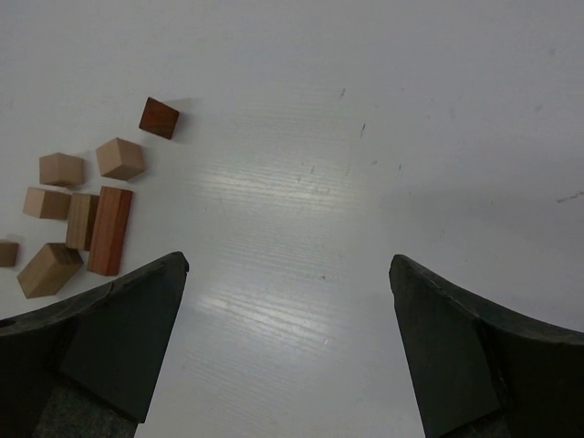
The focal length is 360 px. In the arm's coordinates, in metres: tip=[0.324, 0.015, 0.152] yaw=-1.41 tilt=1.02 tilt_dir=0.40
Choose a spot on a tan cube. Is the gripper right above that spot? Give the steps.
Tan cube: at (120, 160)
Spot straight below the gripper: (360, 258)
Offset right in the picture: about -0.222 m
Offset up in the picture: about 0.092 m
Picture right, in the arm's axes = (cos(yaw), sin(yaw)) = (cos(-1.41), sin(-1.41)) = (0.160, -0.987)
Picture up, in the arm's axes = (-sin(yaw), cos(yaw)) = (0.987, 0.160)
Move = offset right * picture right + offset up * picture up = -0.222 * (0.160, -0.987) + 0.092 * (0.987, 0.160) = (0.055, 0.234) m
Goal = tip + move = (0.324, 0.015) + (0.055, 0.234) = (0.379, 0.249) m
Length of the move = sqrt(0.055^2 + 0.234^2) = 0.240 m
Lined up (within 0.02 m)? 0.240 >= 0.02, so no
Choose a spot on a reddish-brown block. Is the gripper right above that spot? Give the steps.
Reddish-brown block: at (114, 204)
Spot straight below the gripper: (360, 258)
Offset right in the picture: about -0.246 m
Offset up in the picture: about 0.052 m
Picture right, in the arm's axes = (cos(yaw), sin(yaw)) = (cos(-1.41), sin(-1.41)) = (0.160, -0.987)
Picture up, in the arm's axes = (-sin(yaw), cos(yaw)) = (0.987, 0.160)
Move = offset right * picture right + offset up * picture up = -0.246 * (0.160, -0.987) + 0.052 * (0.987, 0.160) = (0.012, 0.251) m
Goal = tip + move = (0.324, 0.015) + (0.012, 0.251) = (0.336, 0.266) m
Length of the move = sqrt(0.012^2 + 0.251^2) = 0.251 m
Lined up (within 0.02 m)? 0.251 >= 0.02, so no
